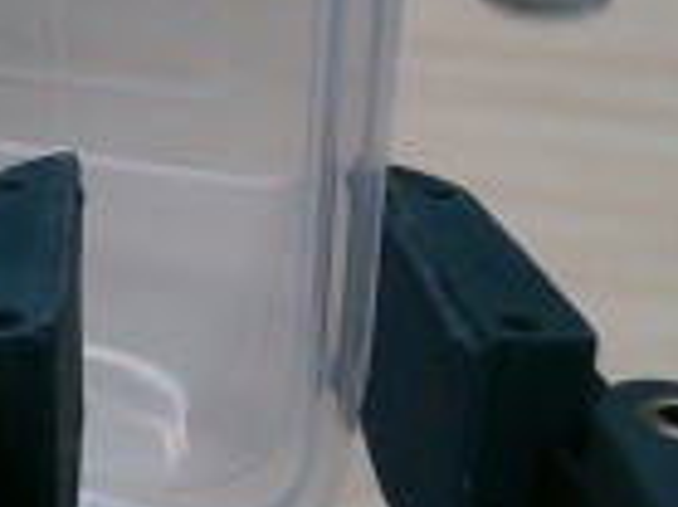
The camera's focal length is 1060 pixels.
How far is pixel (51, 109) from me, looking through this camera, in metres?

0.159 metres.

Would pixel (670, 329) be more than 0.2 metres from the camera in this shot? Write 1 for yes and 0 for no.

1

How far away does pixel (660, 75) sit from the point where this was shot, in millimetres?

374 millimetres.

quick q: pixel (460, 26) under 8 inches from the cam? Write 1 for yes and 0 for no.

0

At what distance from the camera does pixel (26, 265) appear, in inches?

3.1 inches.

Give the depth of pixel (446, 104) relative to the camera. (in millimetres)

359 millimetres.

